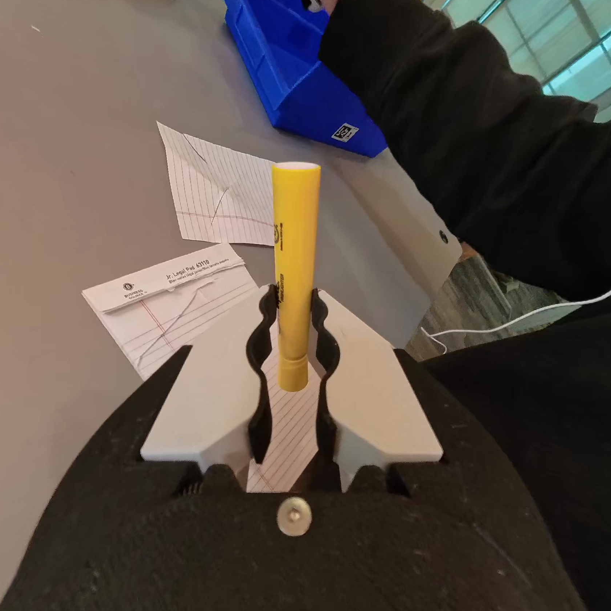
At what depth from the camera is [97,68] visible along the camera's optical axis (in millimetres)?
269

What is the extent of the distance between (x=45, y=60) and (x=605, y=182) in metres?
0.484

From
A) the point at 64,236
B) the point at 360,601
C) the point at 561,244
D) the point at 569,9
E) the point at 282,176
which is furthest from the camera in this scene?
the point at 569,9

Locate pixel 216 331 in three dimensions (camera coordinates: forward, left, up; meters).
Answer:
(0.100, 0.031, -0.009)

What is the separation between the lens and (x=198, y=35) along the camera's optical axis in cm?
38.5

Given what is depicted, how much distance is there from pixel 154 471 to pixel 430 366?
12.18 inches

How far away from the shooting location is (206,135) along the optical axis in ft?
1.065

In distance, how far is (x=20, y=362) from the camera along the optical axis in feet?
0.521

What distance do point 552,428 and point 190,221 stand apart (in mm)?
318

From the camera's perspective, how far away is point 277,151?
1.307 ft

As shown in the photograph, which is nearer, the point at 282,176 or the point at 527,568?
the point at 527,568

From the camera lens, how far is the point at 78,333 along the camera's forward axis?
7.12 inches

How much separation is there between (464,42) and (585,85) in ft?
22.017

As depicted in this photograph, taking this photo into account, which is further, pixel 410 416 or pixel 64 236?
pixel 64 236

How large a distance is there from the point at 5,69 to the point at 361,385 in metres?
0.336

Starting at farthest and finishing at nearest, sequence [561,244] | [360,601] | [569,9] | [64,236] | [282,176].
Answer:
1. [569,9]
2. [561,244]
3. [64,236]
4. [282,176]
5. [360,601]

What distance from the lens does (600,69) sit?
454.5 centimetres

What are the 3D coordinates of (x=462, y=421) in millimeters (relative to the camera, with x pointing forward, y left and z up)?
(71, -38, -29)

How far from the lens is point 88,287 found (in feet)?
0.640

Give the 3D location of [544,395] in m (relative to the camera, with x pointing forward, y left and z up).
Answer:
(0.210, -0.170, -0.065)

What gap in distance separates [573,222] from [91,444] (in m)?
0.398

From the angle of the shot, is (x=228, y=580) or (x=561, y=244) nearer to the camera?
(x=228, y=580)

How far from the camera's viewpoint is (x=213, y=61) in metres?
0.385
